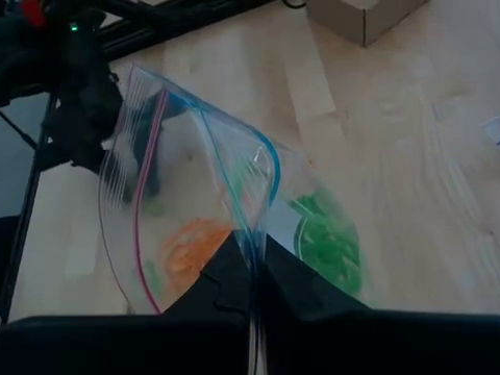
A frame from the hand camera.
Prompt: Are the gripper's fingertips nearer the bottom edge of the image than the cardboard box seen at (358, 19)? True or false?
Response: true

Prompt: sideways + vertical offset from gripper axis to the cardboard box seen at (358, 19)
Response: right 15.0 centimetres / up 10.2 centimetres

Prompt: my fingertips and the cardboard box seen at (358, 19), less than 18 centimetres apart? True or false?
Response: false

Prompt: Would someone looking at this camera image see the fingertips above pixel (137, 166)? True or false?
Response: false

